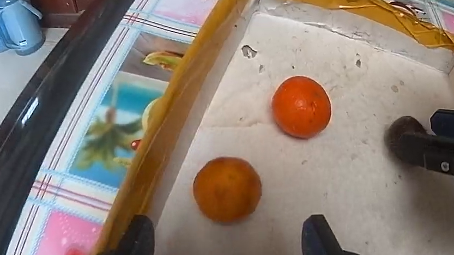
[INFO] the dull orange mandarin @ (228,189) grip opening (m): 0.032
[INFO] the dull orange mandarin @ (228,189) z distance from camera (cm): 14.6
